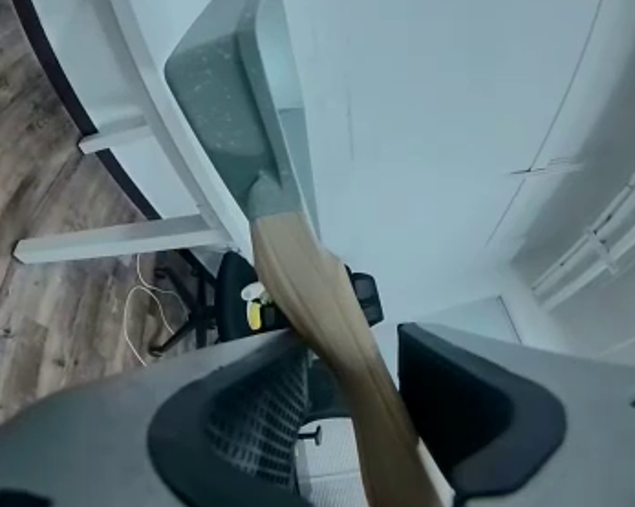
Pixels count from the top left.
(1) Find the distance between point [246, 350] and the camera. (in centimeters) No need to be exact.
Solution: Around 10 centimeters.
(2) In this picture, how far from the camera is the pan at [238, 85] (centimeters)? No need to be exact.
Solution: Around 8 centimeters.
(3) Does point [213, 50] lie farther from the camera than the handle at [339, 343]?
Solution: No.
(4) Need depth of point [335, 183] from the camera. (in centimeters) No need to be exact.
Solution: Around 130 centimeters.
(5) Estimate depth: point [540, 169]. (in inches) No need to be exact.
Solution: Around 53 inches.
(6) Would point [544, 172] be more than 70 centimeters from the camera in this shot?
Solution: Yes.
